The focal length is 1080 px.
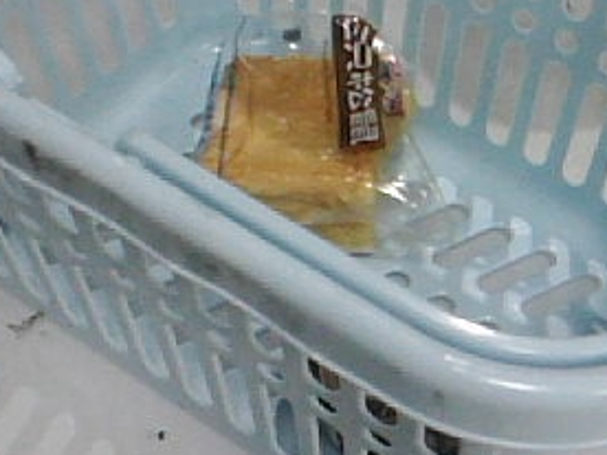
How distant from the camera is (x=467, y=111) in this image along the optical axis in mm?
468

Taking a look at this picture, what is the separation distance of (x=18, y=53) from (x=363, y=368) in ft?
0.881

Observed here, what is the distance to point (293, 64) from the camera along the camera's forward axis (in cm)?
45.8

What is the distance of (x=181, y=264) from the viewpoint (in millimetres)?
247

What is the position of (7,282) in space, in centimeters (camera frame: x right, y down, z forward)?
(-11.4, 2.2, 43.8)

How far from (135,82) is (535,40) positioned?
188 mm

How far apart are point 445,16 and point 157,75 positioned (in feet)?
0.477

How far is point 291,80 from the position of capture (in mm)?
454

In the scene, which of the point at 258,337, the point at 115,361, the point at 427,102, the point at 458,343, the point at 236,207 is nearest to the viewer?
the point at 458,343

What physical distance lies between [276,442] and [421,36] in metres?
0.184

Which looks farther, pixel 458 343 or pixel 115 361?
pixel 115 361

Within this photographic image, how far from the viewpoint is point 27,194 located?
34.0 centimetres

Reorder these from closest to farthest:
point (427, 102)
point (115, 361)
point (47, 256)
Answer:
point (47, 256) < point (115, 361) < point (427, 102)

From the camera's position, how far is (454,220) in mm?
468

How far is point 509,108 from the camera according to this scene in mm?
459

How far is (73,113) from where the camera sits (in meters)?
0.483

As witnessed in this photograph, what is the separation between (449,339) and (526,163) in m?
0.258

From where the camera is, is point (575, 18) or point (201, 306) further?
point (575, 18)

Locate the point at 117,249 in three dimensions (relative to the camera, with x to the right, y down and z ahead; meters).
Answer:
(-0.056, 0.007, 0.339)

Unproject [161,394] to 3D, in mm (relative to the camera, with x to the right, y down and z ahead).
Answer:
(-54, 64, 417)

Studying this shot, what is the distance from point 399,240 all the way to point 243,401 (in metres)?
0.121

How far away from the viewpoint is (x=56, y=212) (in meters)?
0.342
